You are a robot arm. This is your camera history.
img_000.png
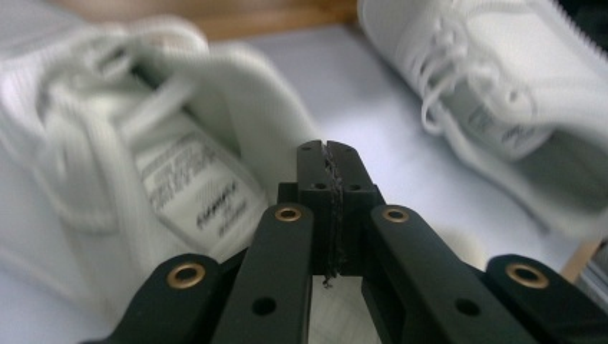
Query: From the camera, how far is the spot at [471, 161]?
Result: 23.7 cm.
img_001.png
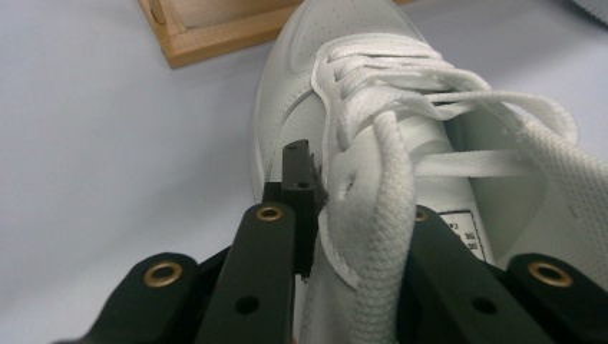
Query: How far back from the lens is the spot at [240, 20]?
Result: 22.8 cm.
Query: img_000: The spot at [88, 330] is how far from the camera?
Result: 11.9 cm.
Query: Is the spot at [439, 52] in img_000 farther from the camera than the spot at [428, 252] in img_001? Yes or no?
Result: Yes.
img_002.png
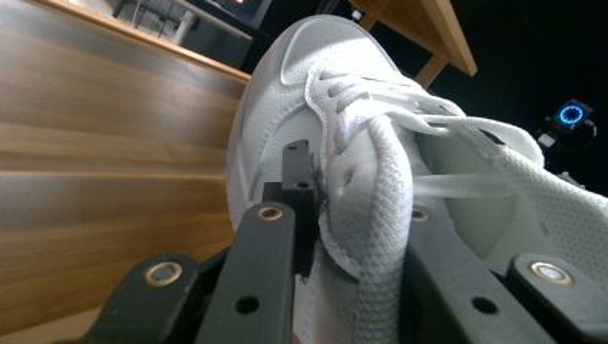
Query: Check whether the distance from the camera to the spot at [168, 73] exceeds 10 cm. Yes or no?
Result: Yes.
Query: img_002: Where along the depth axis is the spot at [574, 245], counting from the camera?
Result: 8.1 cm.
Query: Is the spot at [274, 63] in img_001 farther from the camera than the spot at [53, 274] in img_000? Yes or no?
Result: Yes.
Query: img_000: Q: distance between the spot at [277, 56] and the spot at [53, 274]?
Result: 21.9 cm.
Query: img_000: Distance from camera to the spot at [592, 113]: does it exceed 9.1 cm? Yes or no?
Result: Yes.
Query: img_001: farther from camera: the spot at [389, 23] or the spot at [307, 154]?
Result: The spot at [389, 23].
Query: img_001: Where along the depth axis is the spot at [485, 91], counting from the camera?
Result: 9.0 cm.
